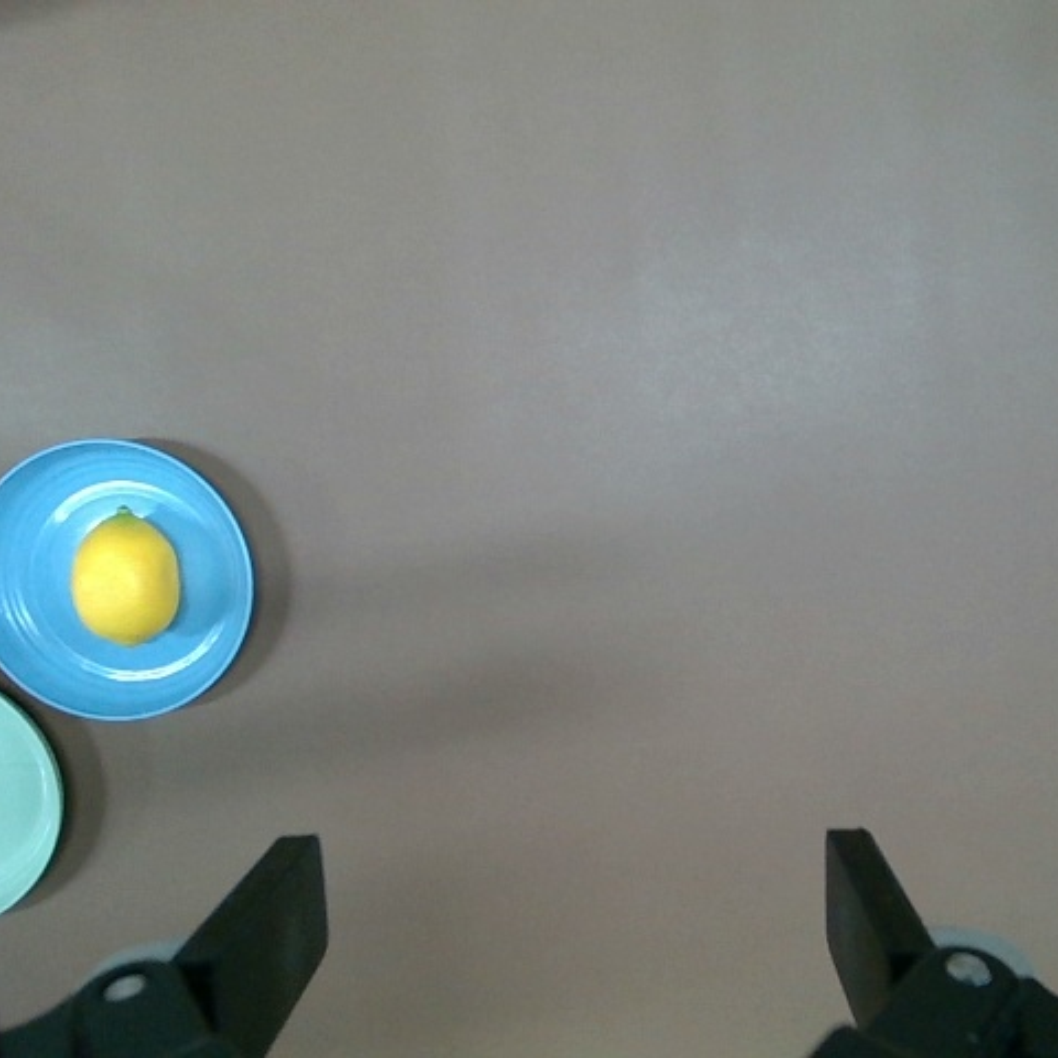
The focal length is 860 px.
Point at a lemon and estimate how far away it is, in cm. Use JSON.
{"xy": [126, 589], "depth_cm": 55.3}
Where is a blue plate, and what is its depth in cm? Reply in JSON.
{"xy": [42, 508], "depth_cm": 59.2}
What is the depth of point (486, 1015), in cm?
64.9
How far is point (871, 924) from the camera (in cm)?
11.9
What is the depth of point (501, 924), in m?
0.641
